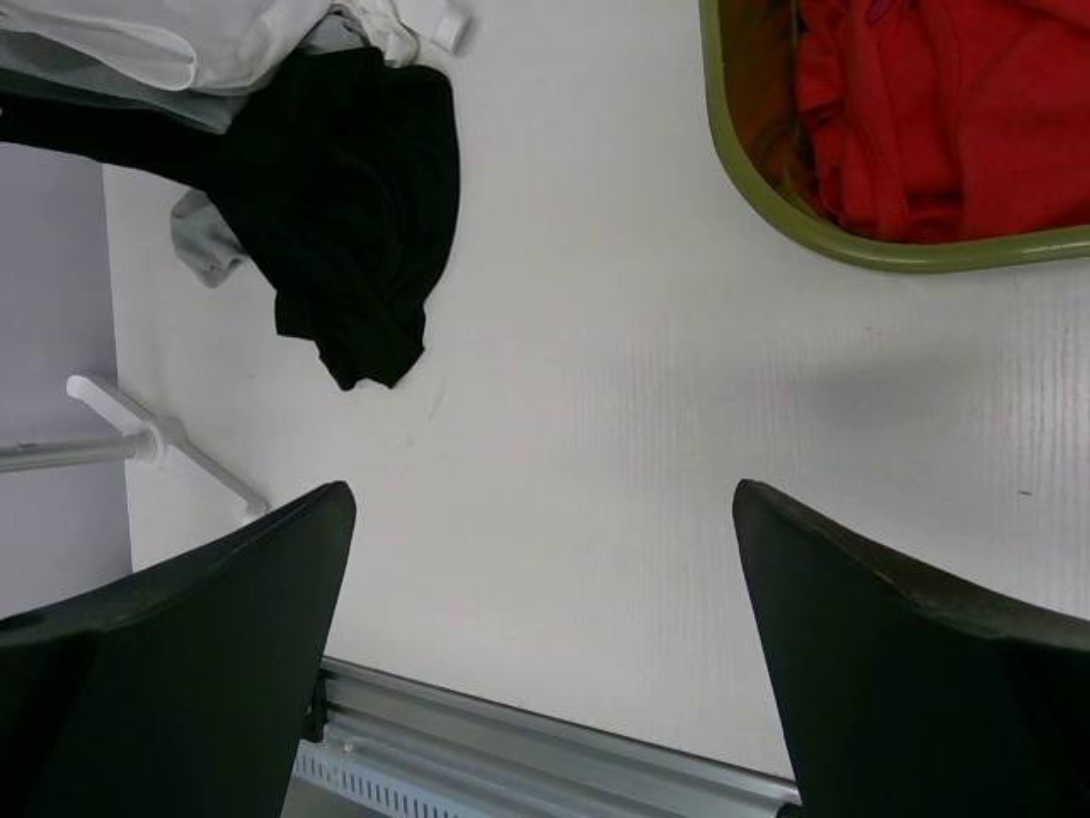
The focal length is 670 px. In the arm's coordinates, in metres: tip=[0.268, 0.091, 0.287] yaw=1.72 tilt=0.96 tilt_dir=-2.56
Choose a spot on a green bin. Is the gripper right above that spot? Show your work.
Green bin: pixel (736, 154)
Going straight down, the gripper lands at: (791, 431)
Error right in the image: about 0.015 m, ignoring height (the point only appears left of the landing spot because of the viewpoint)
Error up in the image: about 0.104 m
Image right, in the arm's axes = (cos(yaw), sin(yaw)) = (cos(1.72), sin(1.72)) = (-0.149, 0.989)
Image up, in the arm's axes = (-sin(yaw), cos(yaw)) = (-0.989, -0.149)
Move = error right * image right + error up * image up = 0.015 * (-0.149, 0.989) + 0.104 * (-0.989, -0.149) = (-0.105, -0.001) m
Goal = tip + move = (0.268, 0.091) + (-0.105, -0.001) = (0.163, 0.090) m
Length of the move = sqrt((-0.105)^2 + (-0.001)^2) = 0.105 m
Lined up (within 0.02 m)? 0.105 >= 0.02, so no
